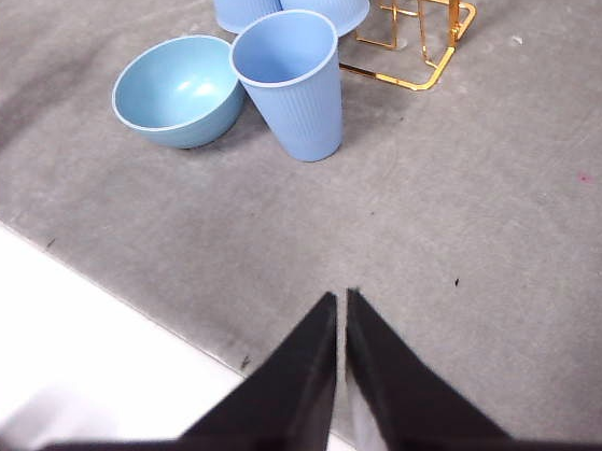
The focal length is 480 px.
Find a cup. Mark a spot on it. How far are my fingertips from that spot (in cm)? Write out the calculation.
Where the fingertips would meet: pixel (343, 307), depth ≈ 12.3 cm
Cup: pixel (293, 83), depth ≈ 33.5 cm
Ahead = object depth − fingertip depth = 33.5 − 12.3 = 21.2 cm
Right of the fingertips ≈ -3.3 cm
Down from the fingertips ≈ -10.4 cm
Distance = √(ahead² + right² + down²) = √(21.2² + (-3.3)² + (-10.4)²) = 23.8 cm
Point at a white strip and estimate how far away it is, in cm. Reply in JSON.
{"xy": [84, 355], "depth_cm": 36.7}
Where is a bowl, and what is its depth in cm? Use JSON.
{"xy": [178, 90], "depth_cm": 48.8}
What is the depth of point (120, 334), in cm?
37.2
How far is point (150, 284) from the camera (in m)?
0.390
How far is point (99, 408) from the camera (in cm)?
34.3
